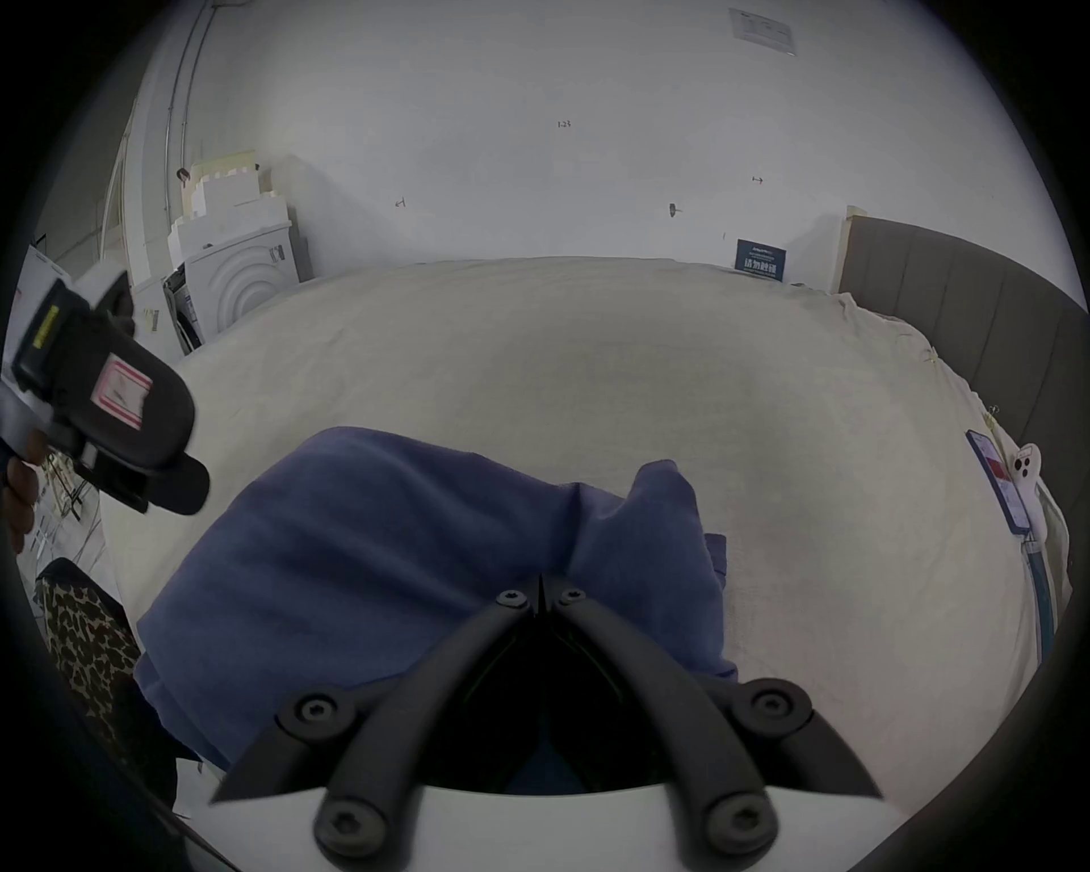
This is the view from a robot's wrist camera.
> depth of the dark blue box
78.4 centimetres
